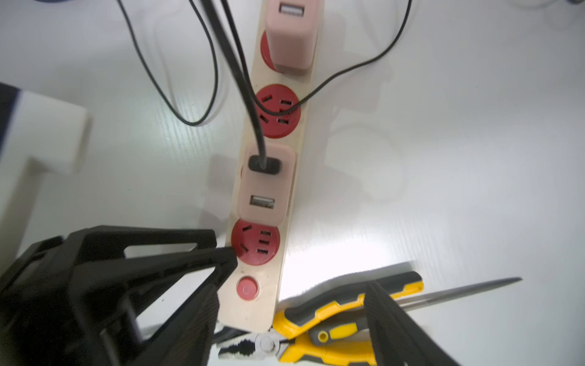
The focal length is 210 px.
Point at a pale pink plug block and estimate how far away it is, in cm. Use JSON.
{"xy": [293, 17], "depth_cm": 10.3}
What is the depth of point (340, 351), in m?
0.17
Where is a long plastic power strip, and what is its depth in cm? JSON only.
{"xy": [248, 315], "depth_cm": 16.2}
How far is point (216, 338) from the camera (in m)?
0.19
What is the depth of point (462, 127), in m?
0.17
